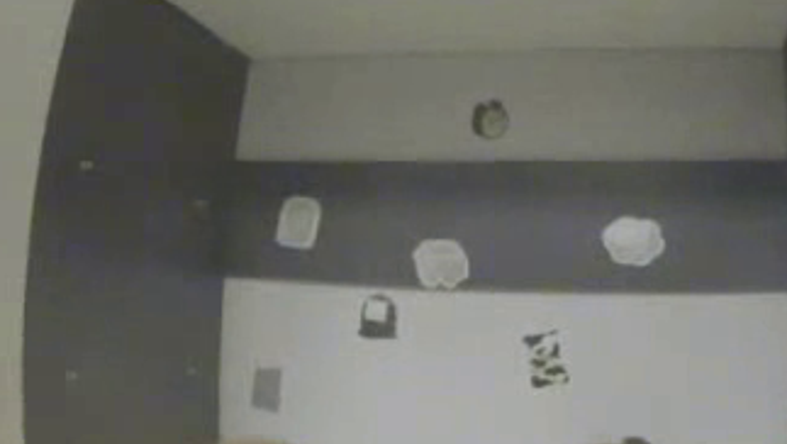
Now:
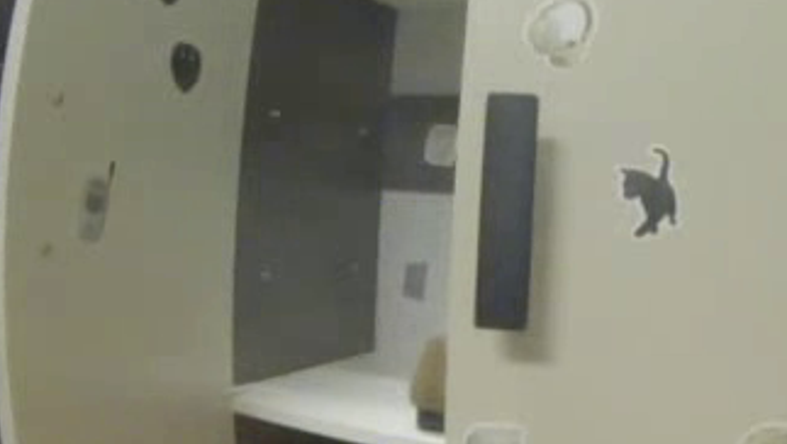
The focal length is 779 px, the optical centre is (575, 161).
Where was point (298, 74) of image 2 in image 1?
[120, 118]
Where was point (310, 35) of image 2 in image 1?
[138, 69]
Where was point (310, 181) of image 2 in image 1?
[134, 259]
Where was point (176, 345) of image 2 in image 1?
out of view
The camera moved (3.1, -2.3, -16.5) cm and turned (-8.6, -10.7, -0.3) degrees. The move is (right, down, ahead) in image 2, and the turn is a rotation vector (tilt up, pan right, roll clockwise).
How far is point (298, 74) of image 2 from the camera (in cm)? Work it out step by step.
In image 1: (120, 118)
Lens distortion: too large to triangulate
Estimated depth ≈ 69.5 cm
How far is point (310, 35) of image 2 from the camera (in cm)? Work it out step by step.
In image 1: (138, 69)
Lens distortion: too large to triangulate
Estimated depth ≈ 70.6 cm
